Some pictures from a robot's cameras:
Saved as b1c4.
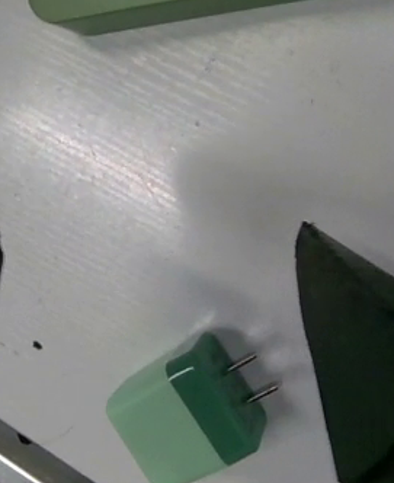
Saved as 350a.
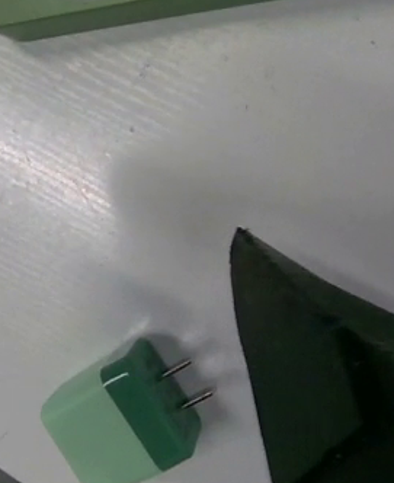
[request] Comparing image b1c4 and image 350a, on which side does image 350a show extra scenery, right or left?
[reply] Right.
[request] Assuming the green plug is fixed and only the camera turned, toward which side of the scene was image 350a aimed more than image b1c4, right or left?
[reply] Right.
